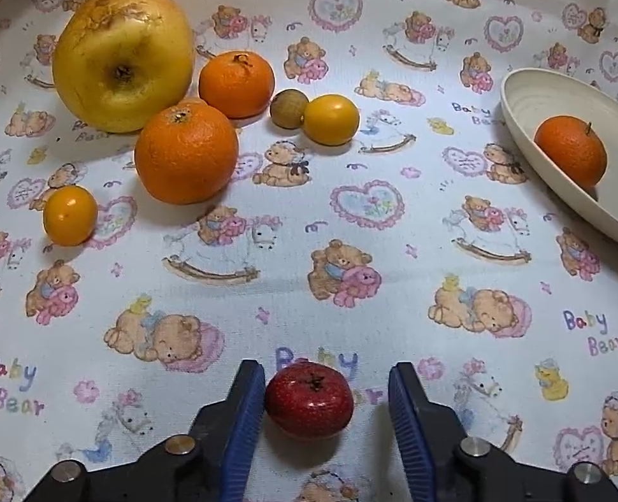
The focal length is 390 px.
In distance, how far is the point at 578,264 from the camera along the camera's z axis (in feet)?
0.569

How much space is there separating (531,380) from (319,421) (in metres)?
0.094

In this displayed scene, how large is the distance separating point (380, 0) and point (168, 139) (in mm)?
177

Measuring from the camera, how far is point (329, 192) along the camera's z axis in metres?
0.192

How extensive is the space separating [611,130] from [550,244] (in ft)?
0.587

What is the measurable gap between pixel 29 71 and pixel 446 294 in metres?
0.308

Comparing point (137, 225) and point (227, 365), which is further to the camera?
point (137, 225)

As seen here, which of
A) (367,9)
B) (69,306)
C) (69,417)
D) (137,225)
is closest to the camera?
(69,417)

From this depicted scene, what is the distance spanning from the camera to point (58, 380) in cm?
12.7

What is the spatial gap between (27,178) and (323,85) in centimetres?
20.4

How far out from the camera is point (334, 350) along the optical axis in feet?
0.469

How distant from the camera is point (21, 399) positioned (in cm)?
12.0

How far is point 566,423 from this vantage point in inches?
4.88

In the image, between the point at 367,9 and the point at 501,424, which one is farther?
the point at 367,9

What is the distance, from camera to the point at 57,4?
0.607ft

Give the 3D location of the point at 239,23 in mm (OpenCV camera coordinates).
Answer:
(-48, -153, 228)

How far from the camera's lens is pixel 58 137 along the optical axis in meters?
0.218

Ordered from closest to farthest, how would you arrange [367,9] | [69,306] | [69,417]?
1. [69,417]
2. [69,306]
3. [367,9]

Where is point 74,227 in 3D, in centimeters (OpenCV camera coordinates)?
(-10.6, -1.2, 15.5)

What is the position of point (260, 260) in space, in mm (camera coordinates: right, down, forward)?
(-20, 4, 165)

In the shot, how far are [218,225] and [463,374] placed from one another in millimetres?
124

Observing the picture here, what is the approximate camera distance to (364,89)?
0.252 meters

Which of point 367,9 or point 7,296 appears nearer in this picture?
point 7,296
